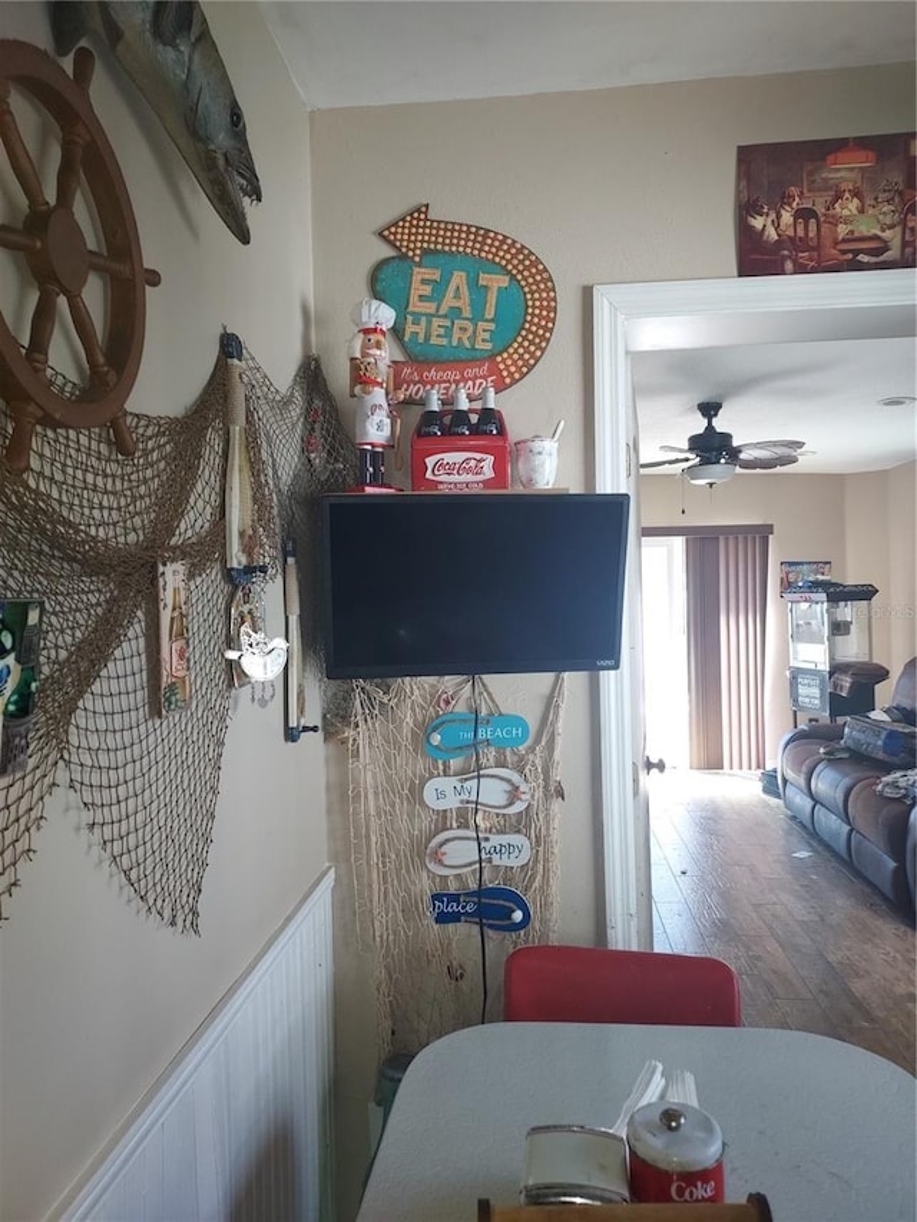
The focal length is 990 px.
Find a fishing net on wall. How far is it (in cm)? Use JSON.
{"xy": [404, 876], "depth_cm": 201.5}
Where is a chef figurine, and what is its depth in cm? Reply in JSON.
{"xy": [373, 388], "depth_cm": 179.5}
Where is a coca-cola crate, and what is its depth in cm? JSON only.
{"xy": [460, 462], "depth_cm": 178.7}
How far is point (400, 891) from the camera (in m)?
2.014
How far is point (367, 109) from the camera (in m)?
1.988
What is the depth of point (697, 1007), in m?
1.643
